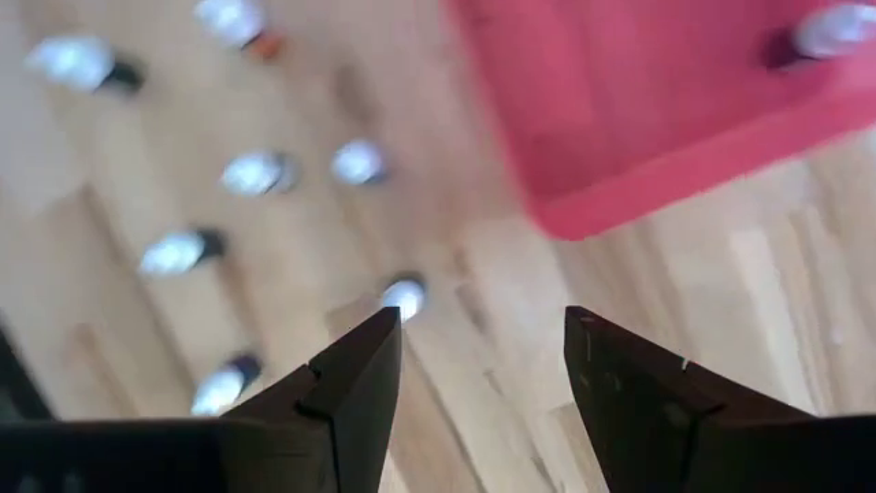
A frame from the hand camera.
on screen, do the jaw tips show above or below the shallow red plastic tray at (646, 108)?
Below.
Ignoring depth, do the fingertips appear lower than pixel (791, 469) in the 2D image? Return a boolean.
False.
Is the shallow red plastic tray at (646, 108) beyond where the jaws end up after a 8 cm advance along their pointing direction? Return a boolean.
True
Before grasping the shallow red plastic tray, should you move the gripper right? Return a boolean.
True
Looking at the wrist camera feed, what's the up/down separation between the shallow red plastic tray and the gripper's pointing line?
4.4 cm up.
